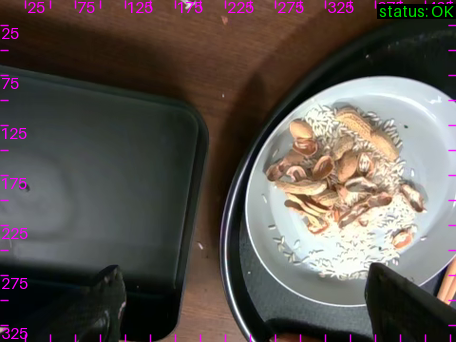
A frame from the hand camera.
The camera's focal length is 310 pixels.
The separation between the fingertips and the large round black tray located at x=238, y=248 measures 162 millimetres.
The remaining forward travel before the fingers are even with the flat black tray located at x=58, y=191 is 134 millimetres.
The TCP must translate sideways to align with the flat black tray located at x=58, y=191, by 146 millimetres to the left.
